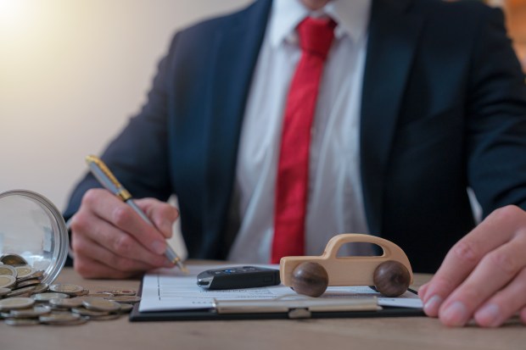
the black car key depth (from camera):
78 centimetres
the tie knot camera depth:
118 centimetres
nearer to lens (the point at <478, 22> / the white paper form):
The white paper form
